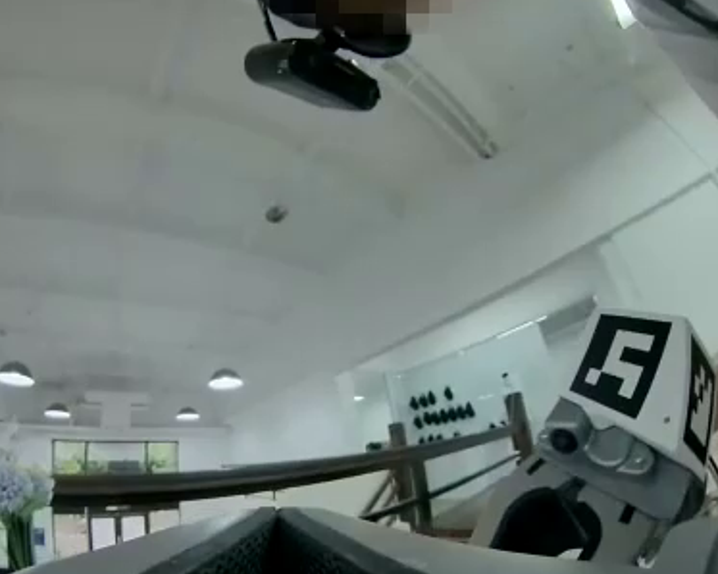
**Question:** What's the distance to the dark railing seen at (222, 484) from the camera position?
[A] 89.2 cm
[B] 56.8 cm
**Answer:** B

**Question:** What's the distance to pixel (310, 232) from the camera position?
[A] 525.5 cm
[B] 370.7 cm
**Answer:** B

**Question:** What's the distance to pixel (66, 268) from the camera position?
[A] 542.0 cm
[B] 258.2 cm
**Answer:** B

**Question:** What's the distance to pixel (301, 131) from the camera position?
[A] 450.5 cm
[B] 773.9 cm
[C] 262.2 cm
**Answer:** C

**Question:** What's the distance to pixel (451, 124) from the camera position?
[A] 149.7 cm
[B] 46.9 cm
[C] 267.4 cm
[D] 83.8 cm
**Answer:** C

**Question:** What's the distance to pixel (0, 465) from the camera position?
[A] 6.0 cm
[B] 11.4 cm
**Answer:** B

